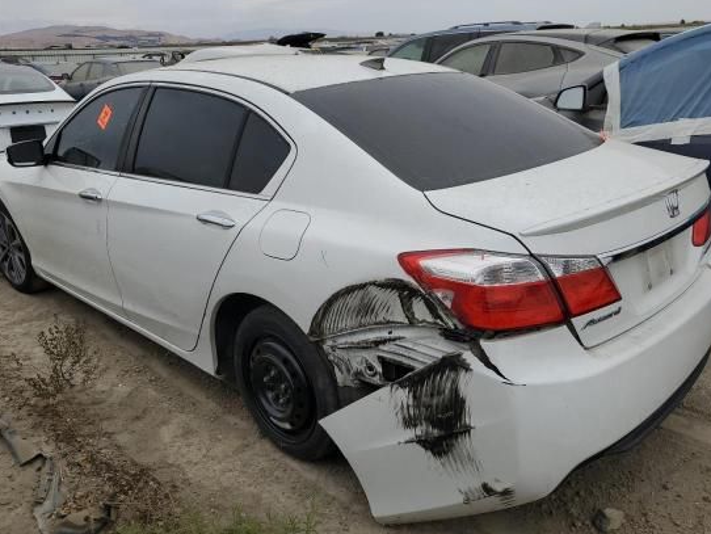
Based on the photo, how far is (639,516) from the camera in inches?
101

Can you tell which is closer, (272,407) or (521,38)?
(272,407)

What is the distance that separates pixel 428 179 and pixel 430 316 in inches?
21.5

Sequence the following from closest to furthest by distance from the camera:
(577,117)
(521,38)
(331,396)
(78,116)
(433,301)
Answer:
(433,301) → (331,396) → (78,116) → (577,117) → (521,38)

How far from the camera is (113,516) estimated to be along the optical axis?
2625 mm

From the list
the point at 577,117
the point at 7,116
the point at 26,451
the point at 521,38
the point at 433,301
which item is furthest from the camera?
the point at 521,38

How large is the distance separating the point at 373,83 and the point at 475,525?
1816 millimetres

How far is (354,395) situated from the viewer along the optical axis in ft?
7.86

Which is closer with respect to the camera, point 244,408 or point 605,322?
point 605,322

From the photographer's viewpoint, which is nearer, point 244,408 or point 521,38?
point 244,408

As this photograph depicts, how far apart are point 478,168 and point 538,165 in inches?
10.3

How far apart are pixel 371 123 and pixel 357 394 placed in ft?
3.36

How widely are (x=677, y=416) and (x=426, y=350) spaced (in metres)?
1.61

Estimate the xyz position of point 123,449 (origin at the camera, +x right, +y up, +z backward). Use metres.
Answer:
(-1.00, -0.79, -3.08)

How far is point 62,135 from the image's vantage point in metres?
4.17

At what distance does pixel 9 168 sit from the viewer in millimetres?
4657

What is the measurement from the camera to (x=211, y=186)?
118 inches

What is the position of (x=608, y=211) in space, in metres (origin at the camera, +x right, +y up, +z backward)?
(0.79, 0.17, -2.22)

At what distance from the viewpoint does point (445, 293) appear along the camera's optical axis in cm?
209

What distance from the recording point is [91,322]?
446 cm

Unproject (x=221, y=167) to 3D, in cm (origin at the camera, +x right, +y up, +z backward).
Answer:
(-57, 42, -299)

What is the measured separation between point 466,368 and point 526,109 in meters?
1.60

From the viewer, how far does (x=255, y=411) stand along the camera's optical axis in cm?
306
